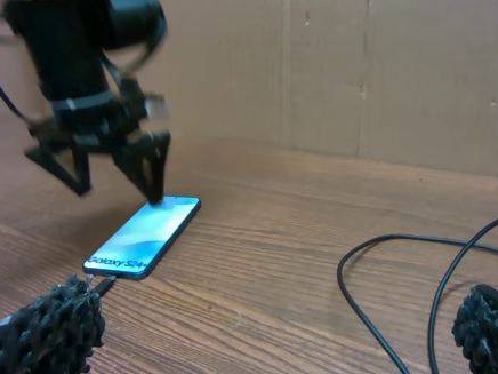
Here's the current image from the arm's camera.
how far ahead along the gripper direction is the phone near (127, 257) 24.9 cm
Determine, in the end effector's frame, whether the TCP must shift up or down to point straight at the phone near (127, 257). down
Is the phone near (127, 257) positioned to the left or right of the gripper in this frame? left
